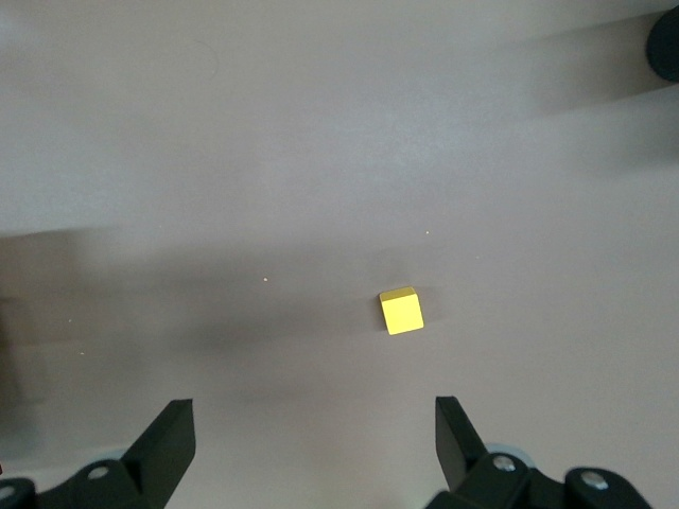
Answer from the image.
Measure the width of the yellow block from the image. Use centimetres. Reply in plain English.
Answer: To grasp the yellow block, the gripper must open about 5.2 cm.
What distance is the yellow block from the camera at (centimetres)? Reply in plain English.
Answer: Looking through the camera, the yellow block is about 55.7 cm away.
